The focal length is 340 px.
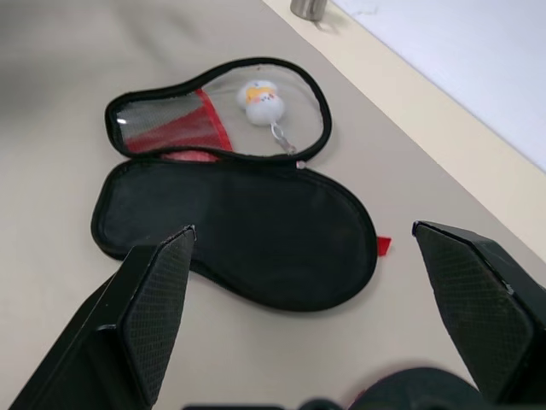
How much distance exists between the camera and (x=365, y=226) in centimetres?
29.4

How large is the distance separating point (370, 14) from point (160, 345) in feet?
2.167

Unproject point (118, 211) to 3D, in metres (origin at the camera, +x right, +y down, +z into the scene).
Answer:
(-0.115, 0.005, 0.256)

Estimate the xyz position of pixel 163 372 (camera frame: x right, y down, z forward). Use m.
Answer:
(-0.024, 0.038, 0.077)

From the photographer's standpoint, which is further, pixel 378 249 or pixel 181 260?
pixel 378 249

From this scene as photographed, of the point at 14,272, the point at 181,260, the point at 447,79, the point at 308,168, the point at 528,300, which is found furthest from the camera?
the point at 447,79

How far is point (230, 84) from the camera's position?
1.239 ft

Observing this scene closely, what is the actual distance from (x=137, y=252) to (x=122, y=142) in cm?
25.0

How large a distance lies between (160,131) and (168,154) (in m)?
0.035

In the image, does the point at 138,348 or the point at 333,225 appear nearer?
the point at 138,348

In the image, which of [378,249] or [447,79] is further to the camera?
[447,79]

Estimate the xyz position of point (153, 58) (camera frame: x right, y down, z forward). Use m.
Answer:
(-0.131, -0.167, 0.382)

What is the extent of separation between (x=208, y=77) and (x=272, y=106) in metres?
0.079

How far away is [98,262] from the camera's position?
0.244 m

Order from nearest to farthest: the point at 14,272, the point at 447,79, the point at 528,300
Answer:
the point at 528,300 → the point at 14,272 → the point at 447,79

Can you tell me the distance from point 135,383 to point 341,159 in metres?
0.316

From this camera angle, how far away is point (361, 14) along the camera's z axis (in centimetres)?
59.5

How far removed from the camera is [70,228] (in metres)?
0.254

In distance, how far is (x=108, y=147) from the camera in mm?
303

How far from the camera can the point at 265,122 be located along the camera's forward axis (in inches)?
13.83

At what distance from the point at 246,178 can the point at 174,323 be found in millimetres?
217

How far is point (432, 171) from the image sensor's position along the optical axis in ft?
1.265

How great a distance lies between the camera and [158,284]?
7.5cm
